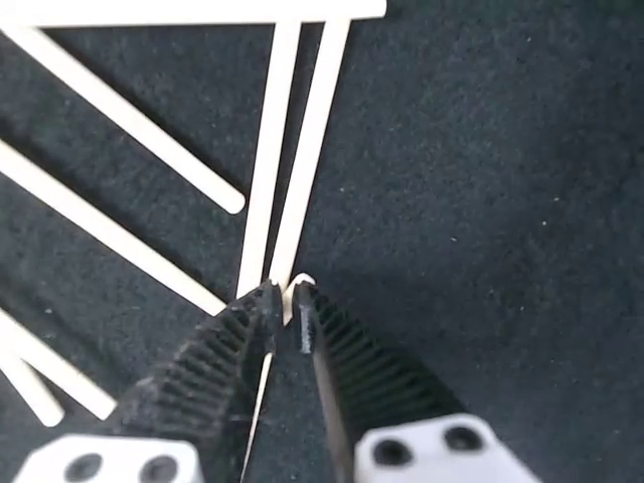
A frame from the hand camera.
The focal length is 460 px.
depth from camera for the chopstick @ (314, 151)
roughly 4.6in

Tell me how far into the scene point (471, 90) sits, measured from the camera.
roughly 4.5in

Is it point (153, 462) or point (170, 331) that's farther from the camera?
point (170, 331)

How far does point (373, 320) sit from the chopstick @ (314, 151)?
roughly 2.1in

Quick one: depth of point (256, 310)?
roughly 4.5in

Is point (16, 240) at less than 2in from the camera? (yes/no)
no

